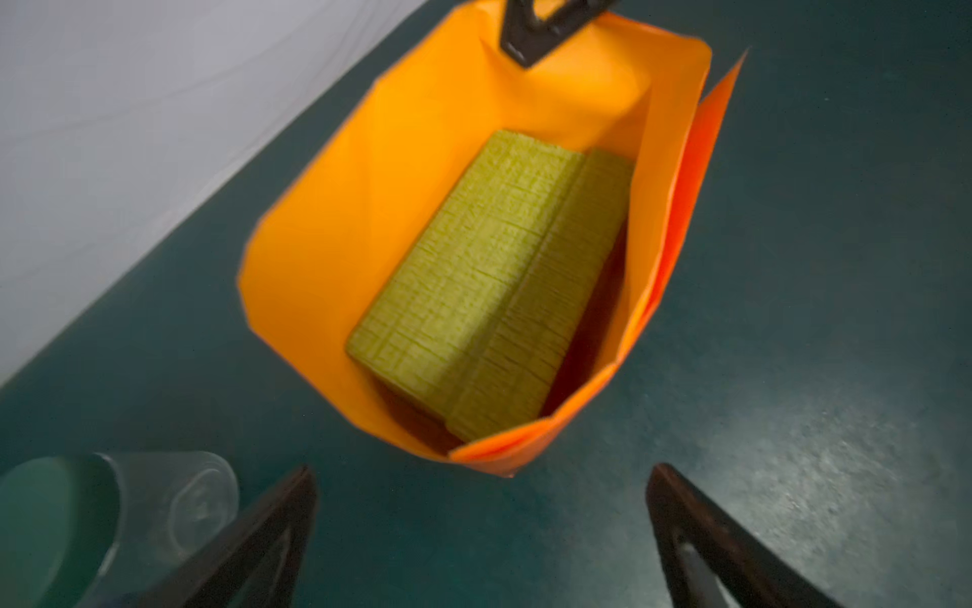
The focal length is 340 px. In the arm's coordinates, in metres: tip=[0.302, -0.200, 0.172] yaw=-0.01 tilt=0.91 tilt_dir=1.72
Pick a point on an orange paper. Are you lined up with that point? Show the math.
Orange paper: pixel (427, 131)
Spot straight below the gripper: (528, 473)
Gap right in the image ≈ -0.028 m
Gap up in the image ≈ 0.143 m
Image right, in the arm's axes = (cos(yaw), sin(yaw)) = (cos(-0.01), sin(-0.01)) = (1.000, -0.010)
Image up, in the arm's axes = (-sin(yaw), cos(yaw)) = (0.010, 1.000)
Move = gap right · image right + gap up · image up = -0.028 · (1.000, -0.010) + 0.143 · (0.010, 1.000) = (-0.027, 0.143) m
Target = tip + move = (0.302, -0.200) + (-0.027, 0.143) = (0.275, -0.057) m
Distance to move = √((-0.027)² + 0.143²) = 0.146 m
Lined up (within 0.02 m)? 0.146 ≥ 0.02, so no
